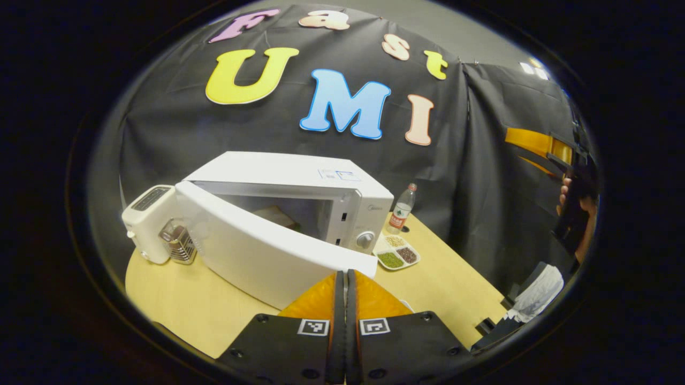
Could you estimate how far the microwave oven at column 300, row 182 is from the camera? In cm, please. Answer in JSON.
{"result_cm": 32.0}
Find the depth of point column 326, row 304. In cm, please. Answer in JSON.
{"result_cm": 8.7}
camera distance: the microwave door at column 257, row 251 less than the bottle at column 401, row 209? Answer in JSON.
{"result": true}
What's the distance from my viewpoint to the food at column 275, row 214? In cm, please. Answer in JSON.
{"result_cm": 49.8}
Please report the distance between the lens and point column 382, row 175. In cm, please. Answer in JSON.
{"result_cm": 79.4}
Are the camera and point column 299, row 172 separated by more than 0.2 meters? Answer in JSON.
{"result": true}
